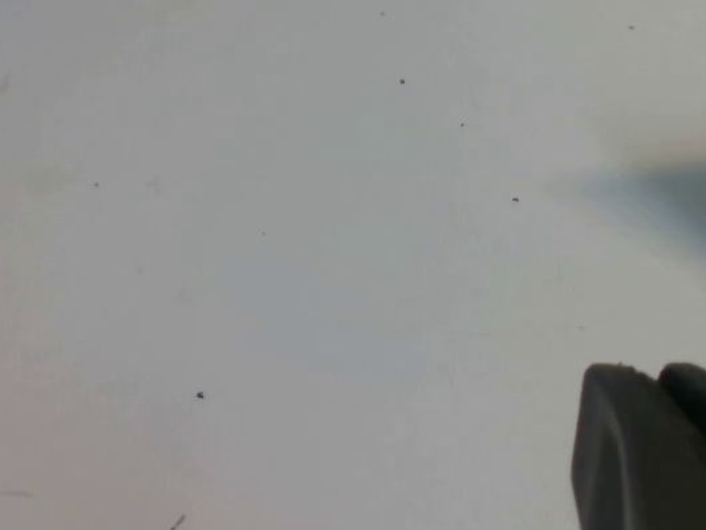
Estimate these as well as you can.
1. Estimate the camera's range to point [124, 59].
18.1 inches.
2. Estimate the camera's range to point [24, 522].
11.1 inches.
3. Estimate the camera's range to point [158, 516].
10.9 inches.
